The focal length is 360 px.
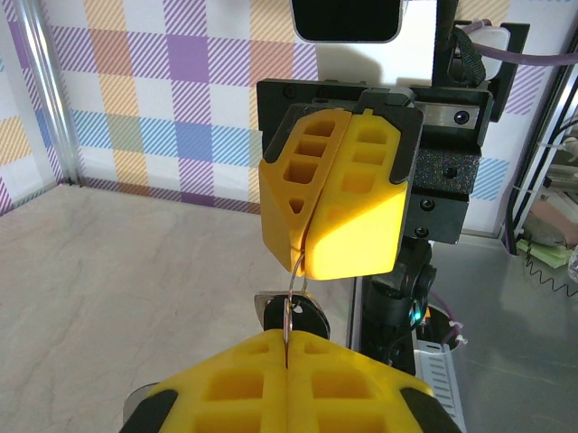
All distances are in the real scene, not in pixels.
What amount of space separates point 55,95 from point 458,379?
37.50 inches

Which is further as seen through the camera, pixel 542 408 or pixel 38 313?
pixel 38 313

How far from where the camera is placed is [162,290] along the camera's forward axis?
552 millimetres

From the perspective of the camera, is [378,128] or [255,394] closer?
[255,394]

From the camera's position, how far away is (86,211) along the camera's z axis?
74.8 cm

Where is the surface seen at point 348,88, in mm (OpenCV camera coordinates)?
(28, -56, 152)

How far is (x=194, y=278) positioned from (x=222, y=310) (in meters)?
0.089

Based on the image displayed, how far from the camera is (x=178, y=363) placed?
17.40 inches

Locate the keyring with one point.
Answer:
(296, 280)

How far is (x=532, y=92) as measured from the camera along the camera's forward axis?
2.007ft

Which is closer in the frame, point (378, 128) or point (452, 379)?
point (378, 128)

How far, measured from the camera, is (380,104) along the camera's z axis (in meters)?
0.135

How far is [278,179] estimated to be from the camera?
0.376 feet

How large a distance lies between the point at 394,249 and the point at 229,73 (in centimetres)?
69.9

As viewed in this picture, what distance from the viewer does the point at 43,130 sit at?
82.7 cm

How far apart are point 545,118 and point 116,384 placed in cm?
77.4

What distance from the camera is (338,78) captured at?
0.167 m

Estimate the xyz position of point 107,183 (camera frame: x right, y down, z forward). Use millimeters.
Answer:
(-463, -90, 927)
